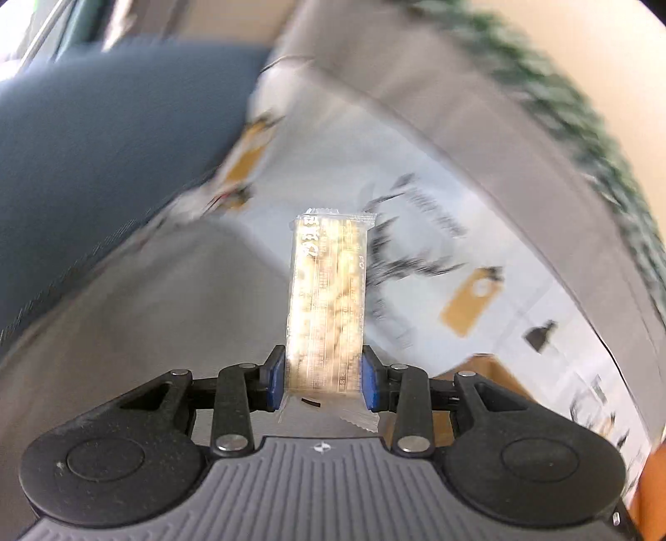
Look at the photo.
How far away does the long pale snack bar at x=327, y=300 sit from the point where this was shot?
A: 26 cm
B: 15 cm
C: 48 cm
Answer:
B: 15 cm
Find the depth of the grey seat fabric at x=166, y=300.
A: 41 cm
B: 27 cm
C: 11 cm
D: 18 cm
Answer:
B: 27 cm
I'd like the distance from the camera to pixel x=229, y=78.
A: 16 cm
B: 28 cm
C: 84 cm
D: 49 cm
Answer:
B: 28 cm
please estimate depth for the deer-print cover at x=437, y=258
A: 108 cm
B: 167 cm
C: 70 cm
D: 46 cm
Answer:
D: 46 cm
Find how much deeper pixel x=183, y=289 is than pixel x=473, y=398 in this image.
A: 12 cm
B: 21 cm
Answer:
B: 21 cm
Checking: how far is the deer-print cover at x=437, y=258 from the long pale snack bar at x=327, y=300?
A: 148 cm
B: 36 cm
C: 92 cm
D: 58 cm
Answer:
B: 36 cm
